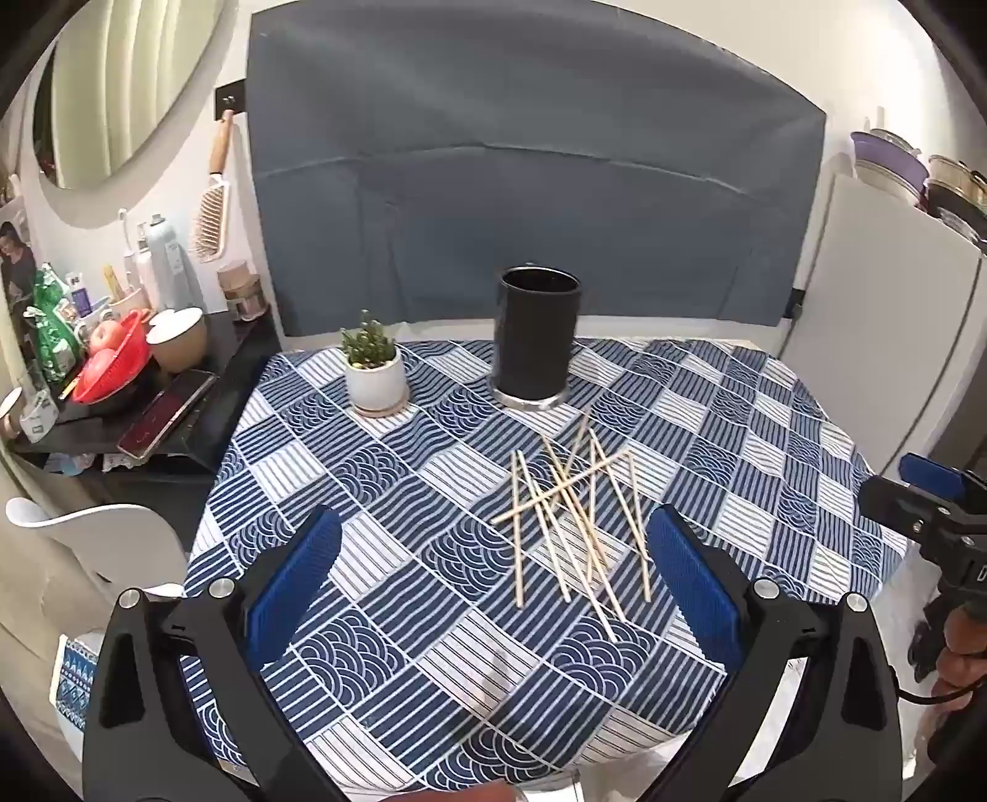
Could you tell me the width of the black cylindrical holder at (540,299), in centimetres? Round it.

10 cm

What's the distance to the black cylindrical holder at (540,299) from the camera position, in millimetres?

412 mm

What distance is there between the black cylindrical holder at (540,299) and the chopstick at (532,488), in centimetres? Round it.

21 cm

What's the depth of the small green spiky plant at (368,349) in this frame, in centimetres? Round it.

44 cm

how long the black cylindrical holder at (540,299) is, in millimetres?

191 mm

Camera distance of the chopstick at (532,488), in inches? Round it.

16 in

